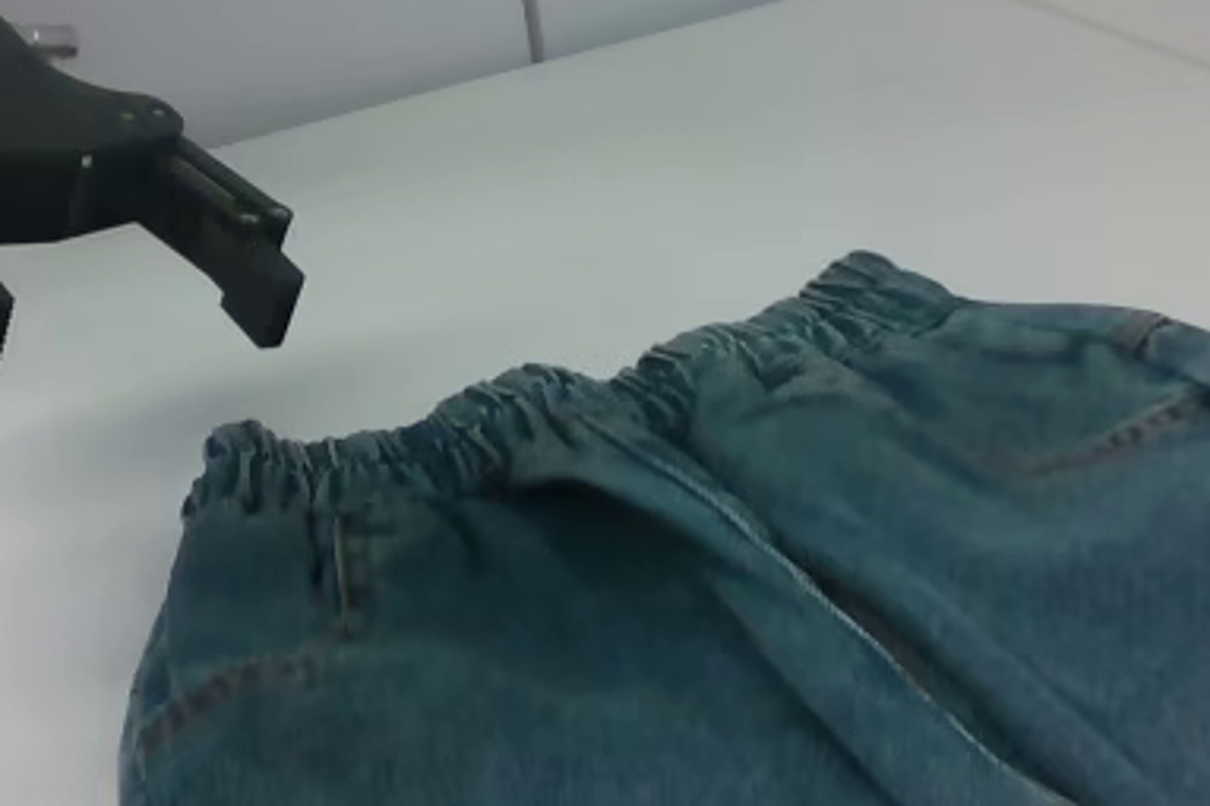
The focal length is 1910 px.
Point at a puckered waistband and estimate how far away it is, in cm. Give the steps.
Location: (864, 298)
Endpoints: (188, 505), (950, 294)
Size in pixels = sqrt((950 - 188)**2 + (505 - 294)**2) = 791 px
Real size ~ 24.7 cm
Depth = focal length * real size / size in pixels = 1910 * 24.7 / 791 = 59.6 cm
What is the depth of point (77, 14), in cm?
85.9
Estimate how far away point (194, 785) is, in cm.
46.2
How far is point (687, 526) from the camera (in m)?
0.511
